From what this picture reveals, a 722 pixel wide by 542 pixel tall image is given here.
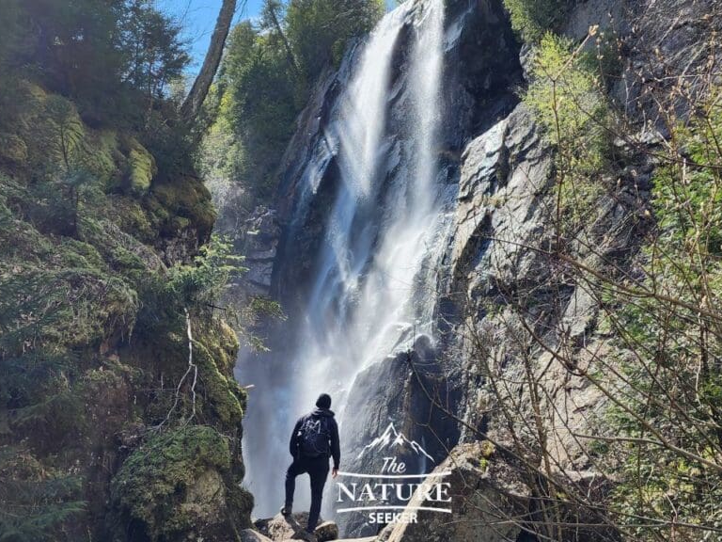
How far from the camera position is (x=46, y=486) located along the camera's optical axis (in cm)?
557

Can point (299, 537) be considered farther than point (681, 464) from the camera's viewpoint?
Yes

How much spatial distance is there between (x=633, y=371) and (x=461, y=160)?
13040mm

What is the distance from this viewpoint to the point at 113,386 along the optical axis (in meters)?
7.88

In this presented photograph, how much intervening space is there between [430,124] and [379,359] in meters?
8.13

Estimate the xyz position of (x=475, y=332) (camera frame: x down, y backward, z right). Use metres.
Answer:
(0.27, -2.86, 0.51)

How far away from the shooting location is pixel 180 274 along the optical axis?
30.0 ft

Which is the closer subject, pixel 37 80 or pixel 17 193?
pixel 17 193

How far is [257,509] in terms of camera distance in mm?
17600

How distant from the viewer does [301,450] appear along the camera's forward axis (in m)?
7.57

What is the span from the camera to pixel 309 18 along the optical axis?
85.5 feet

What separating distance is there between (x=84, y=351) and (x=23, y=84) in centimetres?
432

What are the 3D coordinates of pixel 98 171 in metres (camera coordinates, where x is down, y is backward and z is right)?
(-1.49, -10.13, -3.94)

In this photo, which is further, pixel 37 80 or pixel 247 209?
pixel 247 209

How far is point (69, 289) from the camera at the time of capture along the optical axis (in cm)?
733

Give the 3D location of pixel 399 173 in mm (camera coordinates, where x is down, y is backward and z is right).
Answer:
(-2945, -19702, 1164)

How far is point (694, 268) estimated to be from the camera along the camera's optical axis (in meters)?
3.17

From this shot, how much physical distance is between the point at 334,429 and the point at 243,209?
755 inches

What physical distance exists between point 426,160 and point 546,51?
829 cm

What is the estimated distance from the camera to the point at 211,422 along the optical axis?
9089 millimetres

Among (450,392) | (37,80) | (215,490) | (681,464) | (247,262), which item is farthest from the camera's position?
(247,262)

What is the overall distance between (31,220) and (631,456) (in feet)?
23.4

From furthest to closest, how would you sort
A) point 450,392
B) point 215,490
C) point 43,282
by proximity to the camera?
point 450,392
point 215,490
point 43,282
